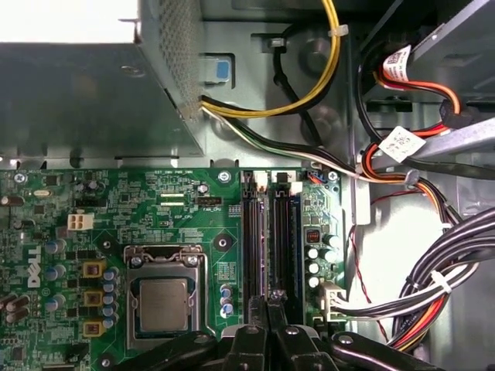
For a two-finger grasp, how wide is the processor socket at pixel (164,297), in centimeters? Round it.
Best guess: 3 centimeters.
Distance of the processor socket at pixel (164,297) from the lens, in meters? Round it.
Its depth is about 0.19 meters.
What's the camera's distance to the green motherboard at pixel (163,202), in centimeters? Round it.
Looks like 20 centimeters.
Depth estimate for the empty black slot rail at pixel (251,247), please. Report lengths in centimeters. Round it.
About 20 centimeters from the camera.
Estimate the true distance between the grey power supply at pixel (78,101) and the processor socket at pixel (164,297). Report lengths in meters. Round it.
approx 0.14 meters
